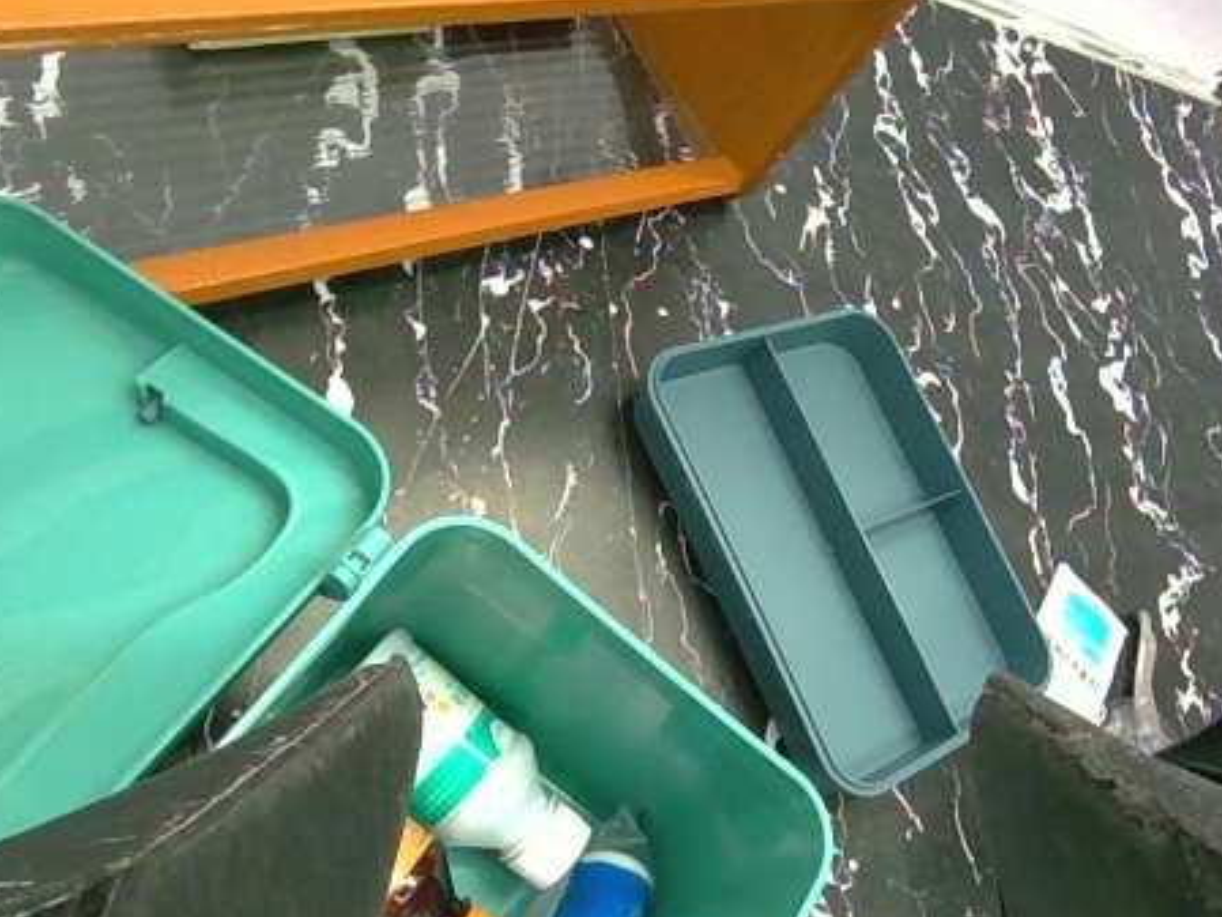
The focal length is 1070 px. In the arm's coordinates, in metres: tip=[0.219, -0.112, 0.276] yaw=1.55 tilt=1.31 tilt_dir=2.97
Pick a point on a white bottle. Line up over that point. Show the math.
White bottle: pixel (483, 795)
Going straight down, the gripper lands at: (321, 873)
Error right in the image ≈ 0.041 m
Error up in the image ≈ 0.024 m
Image right, in the arm's axes = (cos(yaw), sin(yaw)) = (cos(1.55), sin(1.55)) = (0.021, 1.000)
Image up, in the arm's axes = (-sin(yaw), cos(yaw)) = (-1.000, 0.021)
Move = error right · image right + error up · image up = 0.041 · (0.021, 1.000) + 0.024 · (-1.000, 0.021) = (-0.023, 0.042) m
New position = tip + move = (0.219, -0.112) + (-0.023, 0.042) = (0.196, -0.070) m
Distance to move = √((-0.023)² + 0.042²) = 0.048 m
Lined up already (within 0.02 m)? 0.048 ≥ 0.02, so no
